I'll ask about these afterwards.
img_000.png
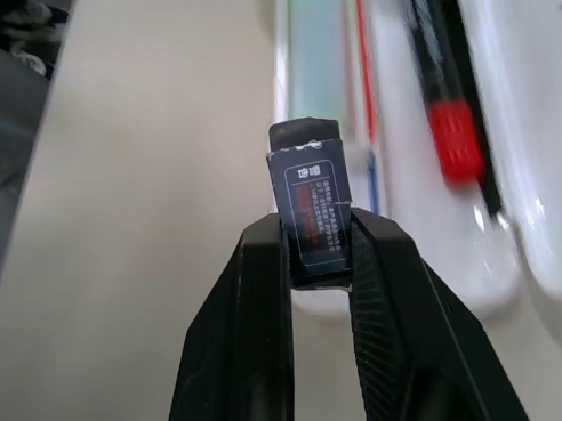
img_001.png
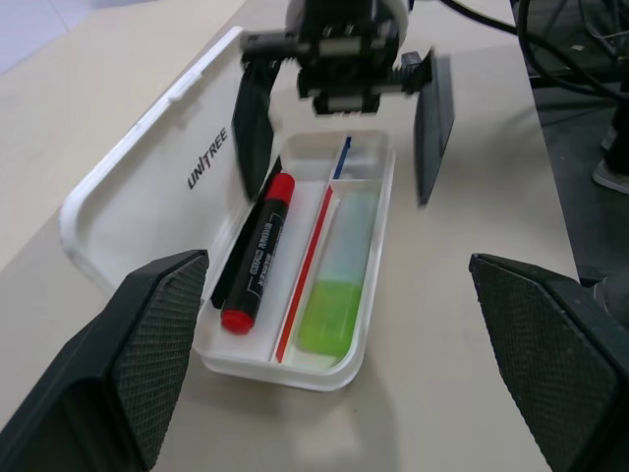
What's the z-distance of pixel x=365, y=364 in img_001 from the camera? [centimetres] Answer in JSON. {"value_cm": 18.1}
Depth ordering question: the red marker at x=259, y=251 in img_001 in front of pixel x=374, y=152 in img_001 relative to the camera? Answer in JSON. {"value": true}
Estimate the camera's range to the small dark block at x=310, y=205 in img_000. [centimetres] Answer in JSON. {"value_cm": 9.4}
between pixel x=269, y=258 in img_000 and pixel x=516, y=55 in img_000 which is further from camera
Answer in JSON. {"value": "pixel x=516, y=55 in img_000"}
